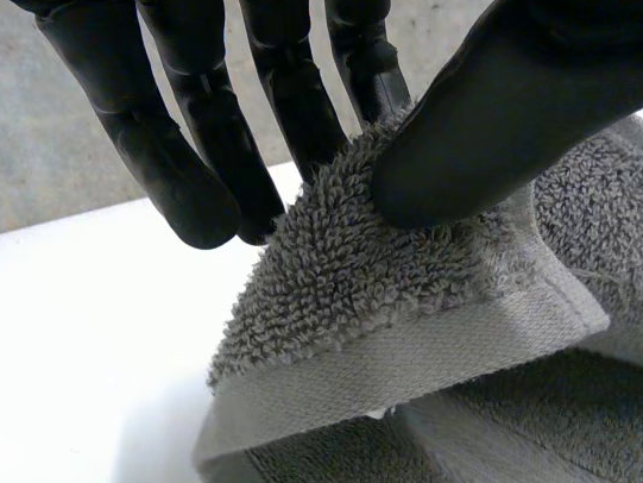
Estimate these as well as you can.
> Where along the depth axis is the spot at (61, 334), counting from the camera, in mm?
348mm
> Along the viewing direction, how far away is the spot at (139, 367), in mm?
293mm
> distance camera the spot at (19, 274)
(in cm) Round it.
47cm
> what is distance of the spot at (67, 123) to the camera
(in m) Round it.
0.58m
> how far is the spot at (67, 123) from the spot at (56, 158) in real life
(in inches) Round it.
2in
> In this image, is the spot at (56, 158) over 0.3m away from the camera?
yep
